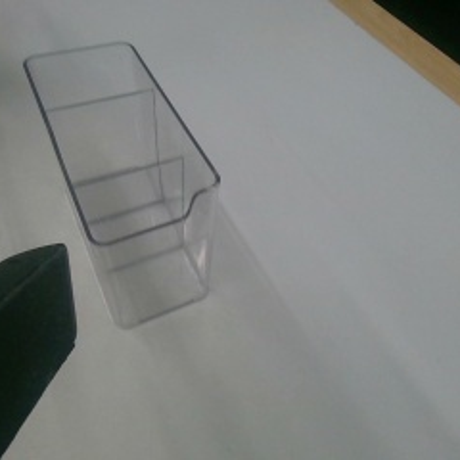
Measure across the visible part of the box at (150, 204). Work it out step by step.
Real span ≈ 16.2 cm
Opposite edges: (95, 46), (185, 301)
Span in pixels = √((185 − 95)² + (301 − 46)²) = 270 px
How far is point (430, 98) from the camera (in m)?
0.432
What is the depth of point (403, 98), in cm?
42.7
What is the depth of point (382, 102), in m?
0.419
